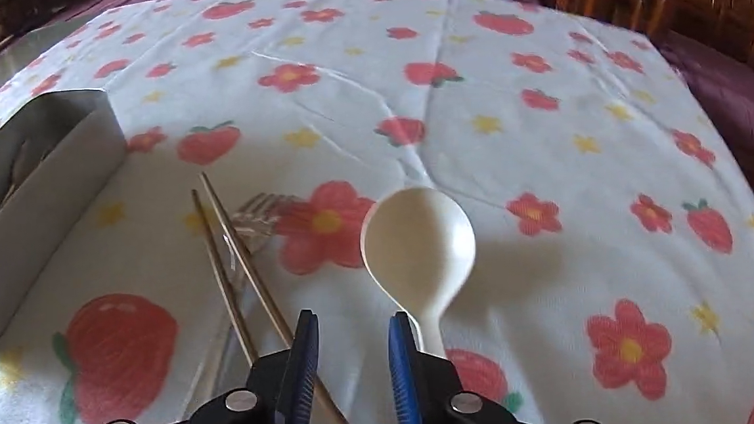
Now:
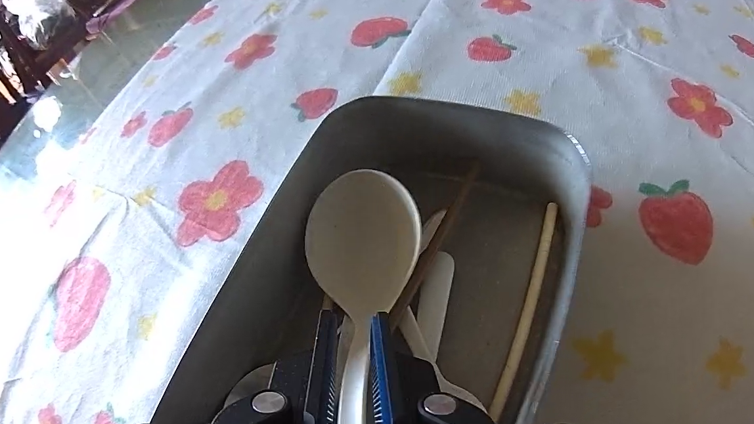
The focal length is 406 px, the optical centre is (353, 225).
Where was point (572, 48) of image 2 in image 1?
[213, 61]
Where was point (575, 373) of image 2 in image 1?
[96, 223]
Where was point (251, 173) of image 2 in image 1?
hidden
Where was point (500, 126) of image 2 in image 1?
[86, 97]
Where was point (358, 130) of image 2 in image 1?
[41, 112]
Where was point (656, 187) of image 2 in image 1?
[204, 127]
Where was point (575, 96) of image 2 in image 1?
[189, 87]
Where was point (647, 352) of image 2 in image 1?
[142, 212]
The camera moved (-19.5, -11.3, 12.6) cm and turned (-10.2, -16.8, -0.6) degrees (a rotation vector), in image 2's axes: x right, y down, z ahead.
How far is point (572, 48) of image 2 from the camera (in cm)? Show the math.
Same point in image 1: (213, 61)
Lens distortion: too large to triangulate
Depth: about 24.9 cm
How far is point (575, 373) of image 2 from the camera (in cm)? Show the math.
Same point in image 1: (96, 223)
Lens distortion: too large to triangulate
Depth: about 14.7 cm
